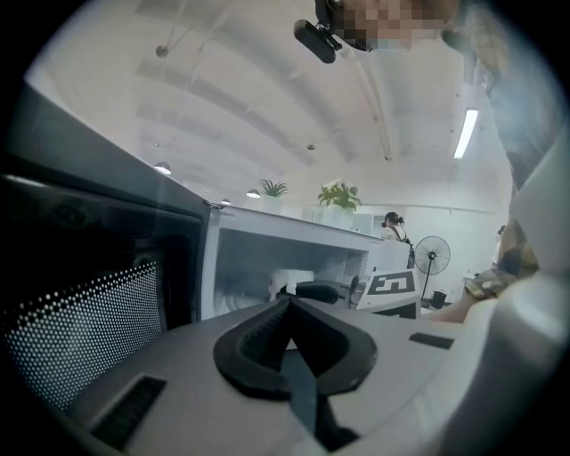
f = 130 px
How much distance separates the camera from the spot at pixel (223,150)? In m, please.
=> The spot at pixel (223,150) sits about 3.612 metres away.
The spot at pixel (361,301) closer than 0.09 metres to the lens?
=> Nope.
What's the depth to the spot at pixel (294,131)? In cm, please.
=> 290.7 centimetres.
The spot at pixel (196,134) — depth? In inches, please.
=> Roughly 113.3 inches.
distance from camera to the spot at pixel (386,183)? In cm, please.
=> Roughly 283.3 centimetres from the viewpoint.
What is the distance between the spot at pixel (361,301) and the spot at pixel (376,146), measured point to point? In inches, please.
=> The distance is about 152.6 inches.
